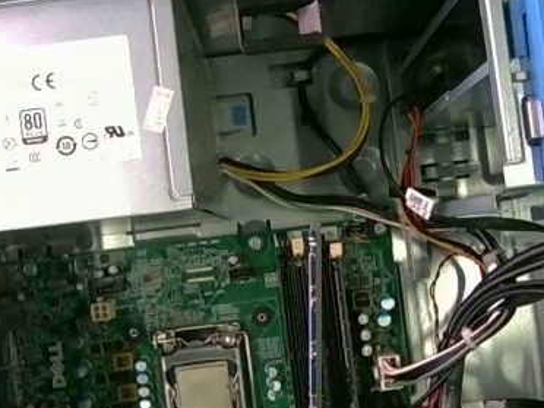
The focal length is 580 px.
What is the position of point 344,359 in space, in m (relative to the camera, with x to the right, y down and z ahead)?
(0.041, 0.087, 0.321)

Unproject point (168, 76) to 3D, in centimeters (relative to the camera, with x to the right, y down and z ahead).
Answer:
(-3.5, -4.3, 19.9)

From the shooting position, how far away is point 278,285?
0.334m

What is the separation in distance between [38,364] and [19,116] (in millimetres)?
188

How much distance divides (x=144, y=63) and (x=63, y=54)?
28 mm

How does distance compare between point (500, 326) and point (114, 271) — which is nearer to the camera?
point (500, 326)

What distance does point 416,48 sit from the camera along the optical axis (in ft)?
1.019

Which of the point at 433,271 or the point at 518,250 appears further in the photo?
the point at 433,271

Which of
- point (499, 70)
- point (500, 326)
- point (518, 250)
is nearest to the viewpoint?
point (499, 70)

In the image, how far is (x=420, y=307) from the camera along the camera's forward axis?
34.3 centimetres

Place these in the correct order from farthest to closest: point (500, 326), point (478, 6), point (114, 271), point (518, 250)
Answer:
point (114, 271)
point (518, 250)
point (500, 326)
point (478, 6)

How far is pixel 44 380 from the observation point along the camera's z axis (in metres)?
0.333

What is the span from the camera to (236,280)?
334 mm

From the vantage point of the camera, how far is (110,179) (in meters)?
0.198

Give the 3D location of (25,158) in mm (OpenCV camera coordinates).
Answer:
(-83, -15, 198)

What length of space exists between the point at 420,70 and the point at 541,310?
166mm

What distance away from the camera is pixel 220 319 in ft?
1.095

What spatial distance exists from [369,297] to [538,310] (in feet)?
0.368

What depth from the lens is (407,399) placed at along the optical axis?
31.6cm

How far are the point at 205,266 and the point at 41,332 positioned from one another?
102 mm

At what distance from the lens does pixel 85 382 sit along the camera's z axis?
332 mm

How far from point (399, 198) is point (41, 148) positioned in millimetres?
183

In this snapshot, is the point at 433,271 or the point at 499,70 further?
the point at 433,271
